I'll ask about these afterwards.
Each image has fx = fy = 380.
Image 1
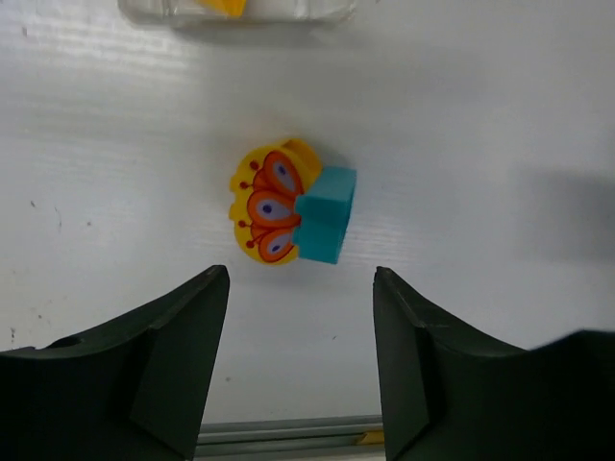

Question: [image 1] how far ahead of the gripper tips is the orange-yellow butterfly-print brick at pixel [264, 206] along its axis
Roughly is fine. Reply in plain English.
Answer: 2 inches.

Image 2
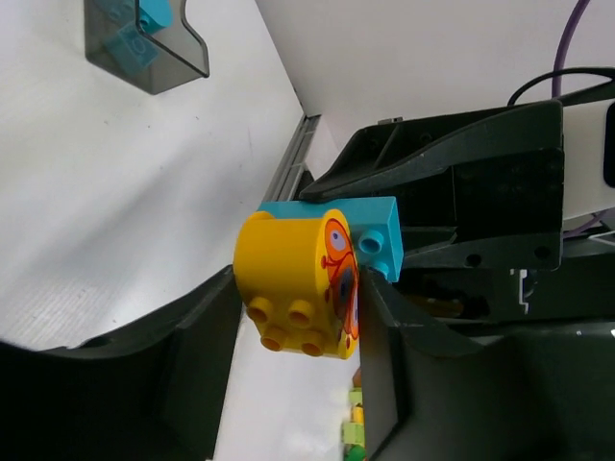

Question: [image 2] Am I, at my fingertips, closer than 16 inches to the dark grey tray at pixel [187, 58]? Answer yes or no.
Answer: Yes

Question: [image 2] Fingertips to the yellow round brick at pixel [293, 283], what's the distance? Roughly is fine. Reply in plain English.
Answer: Around 1 inch, I'd say.

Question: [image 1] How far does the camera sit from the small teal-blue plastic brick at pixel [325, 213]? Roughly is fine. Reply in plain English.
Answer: 7 inches.

